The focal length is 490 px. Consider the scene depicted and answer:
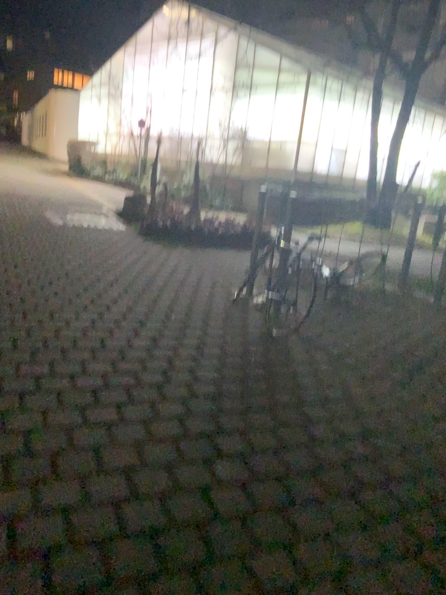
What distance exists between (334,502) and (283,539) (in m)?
0.39

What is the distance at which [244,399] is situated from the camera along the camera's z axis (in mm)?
3154

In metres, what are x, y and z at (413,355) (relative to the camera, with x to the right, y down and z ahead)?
(1.71, 0.58, 4.42)

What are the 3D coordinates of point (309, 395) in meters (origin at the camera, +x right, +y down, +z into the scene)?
(0.59, 0.71, 3.36)

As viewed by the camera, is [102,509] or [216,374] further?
[216,374]

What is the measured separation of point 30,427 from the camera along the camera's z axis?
2500 mm

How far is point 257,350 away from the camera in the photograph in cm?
404

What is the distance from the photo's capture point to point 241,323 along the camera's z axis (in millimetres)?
4715

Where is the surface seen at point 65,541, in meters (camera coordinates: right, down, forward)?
(-0.58, 0.93, 1.83)

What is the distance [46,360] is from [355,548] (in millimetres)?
2189

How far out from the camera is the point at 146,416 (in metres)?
2.78

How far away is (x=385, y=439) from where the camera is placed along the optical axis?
2934 millimetres

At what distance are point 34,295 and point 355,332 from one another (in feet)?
10.1

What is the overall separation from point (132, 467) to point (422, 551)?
1.31 meters

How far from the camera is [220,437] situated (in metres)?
2.69

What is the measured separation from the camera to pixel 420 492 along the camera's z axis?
247 cm

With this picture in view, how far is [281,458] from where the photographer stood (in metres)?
2.58

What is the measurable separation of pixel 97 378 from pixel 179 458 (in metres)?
0.93

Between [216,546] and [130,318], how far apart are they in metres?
2.64
